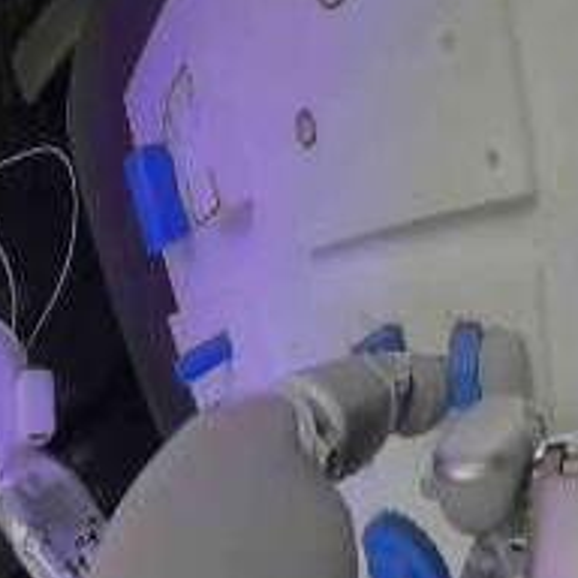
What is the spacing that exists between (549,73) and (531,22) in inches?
0.53

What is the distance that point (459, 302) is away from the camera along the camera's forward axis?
0.429ft

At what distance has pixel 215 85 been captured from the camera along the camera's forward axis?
0.734 feet

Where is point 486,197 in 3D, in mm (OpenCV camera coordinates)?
(58, -25, 115)

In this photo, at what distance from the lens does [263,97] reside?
196 mm

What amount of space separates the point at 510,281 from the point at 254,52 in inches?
5.81

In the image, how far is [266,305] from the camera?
0.797 feet

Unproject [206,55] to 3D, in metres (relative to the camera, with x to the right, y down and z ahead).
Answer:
(-0.052, -0.108, 0.234)

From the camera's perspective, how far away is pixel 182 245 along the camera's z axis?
0.33m

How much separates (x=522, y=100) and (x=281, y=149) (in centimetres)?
11.3

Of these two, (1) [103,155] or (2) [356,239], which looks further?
(1) [103,155]

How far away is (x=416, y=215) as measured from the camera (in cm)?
13.7

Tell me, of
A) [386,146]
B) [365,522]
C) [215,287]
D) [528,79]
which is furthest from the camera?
[215,287]

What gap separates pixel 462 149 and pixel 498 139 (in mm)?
12

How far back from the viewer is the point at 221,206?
23.0 centimetres

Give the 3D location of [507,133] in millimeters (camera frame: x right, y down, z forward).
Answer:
(59, -39, 106)

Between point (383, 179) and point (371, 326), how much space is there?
50 millimetres

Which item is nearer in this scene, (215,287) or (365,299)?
(365,299)

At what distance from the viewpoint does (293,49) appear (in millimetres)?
172

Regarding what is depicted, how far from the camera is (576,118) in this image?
93mm

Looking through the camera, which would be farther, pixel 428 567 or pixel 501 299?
pixel 428 567

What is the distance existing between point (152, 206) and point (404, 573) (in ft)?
0.83

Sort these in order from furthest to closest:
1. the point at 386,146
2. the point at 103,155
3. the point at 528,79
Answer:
the point at 103,155 → the point at 386,146 → the point at 528,79
